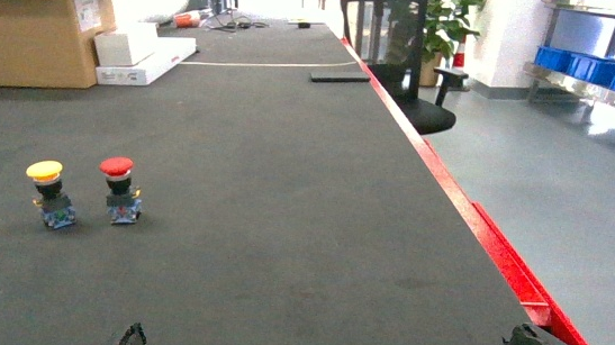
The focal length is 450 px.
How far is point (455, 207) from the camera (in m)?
0.631
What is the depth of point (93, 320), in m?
0.419
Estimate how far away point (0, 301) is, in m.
0.441
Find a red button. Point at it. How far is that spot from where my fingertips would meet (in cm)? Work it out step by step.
Where the fingertips would meet: pixel (321, 338), depth ≈ 10.1 cm
Red button: pixel (114, 166), depth ≈ 53.4 cm
Ahead = object depth - fingertip depth = 53.4 - 10.1 = 43.3 cm
Right of the fingertips ≈ -20.7 cm
Down from the fingertips ≈ -10.5 cm
Total distance = √(ahead² + right² + down²) = √(43.3² + (-20.7)² + (-10.5)²) = 49.1 cm
